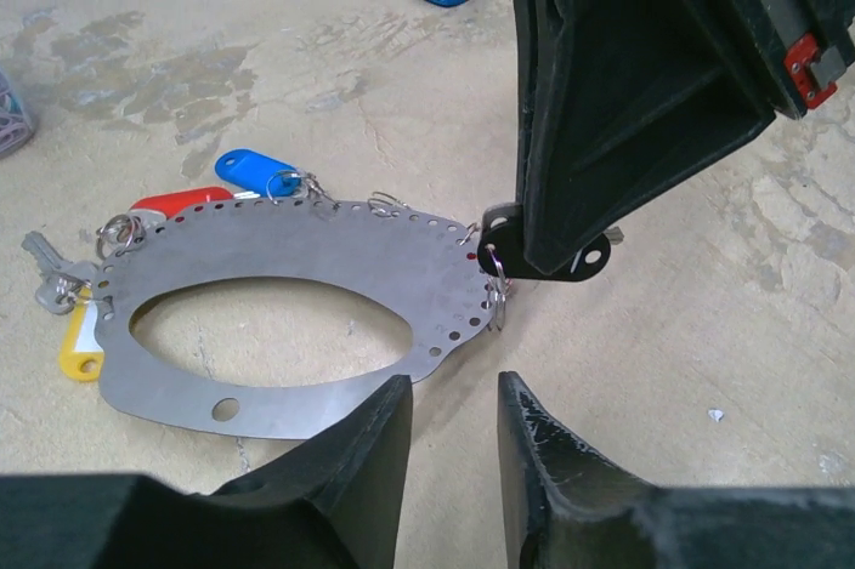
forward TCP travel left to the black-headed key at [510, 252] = 0.045 m
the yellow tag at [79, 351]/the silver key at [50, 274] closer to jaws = the yellow tag
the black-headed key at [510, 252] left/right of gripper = right
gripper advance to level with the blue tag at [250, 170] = 0.135 m
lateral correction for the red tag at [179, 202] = left: 0.136 m
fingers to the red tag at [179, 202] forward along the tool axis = 0.117 m
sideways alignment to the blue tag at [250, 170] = left: 0.105 m
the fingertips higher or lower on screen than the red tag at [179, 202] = lower
